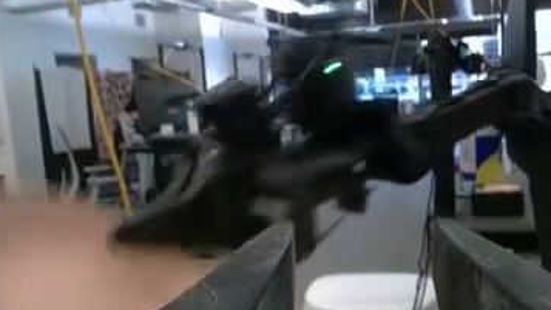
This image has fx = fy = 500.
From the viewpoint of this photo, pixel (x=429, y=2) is five thousand five hundred forty-seven millimetres away.
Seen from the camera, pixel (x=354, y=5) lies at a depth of five thousand six hundred forty-four millimetres.
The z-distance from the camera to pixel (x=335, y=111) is three hundred eighty-four millimetres.
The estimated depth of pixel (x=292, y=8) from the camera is five thousand six hundred seventy-nine millimetres.
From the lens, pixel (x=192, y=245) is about three hundred thirty-five millimetres away.
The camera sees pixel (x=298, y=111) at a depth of three hundred eighty-four millimetres.
